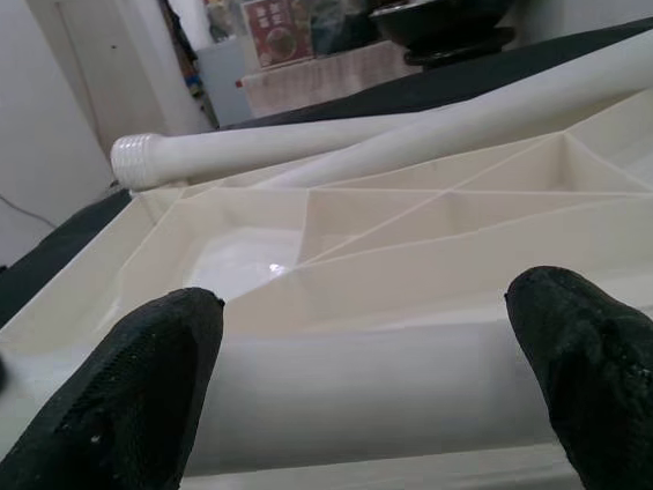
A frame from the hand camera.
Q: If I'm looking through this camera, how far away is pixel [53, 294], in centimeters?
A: 25.6 centimeters
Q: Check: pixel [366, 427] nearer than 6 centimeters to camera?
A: No
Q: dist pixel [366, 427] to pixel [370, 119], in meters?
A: 0.293 meters
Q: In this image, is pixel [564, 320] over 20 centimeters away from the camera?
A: No
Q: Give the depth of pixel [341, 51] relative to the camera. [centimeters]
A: 116.4 centimeters
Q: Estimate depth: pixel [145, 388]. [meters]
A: 0.069 meters
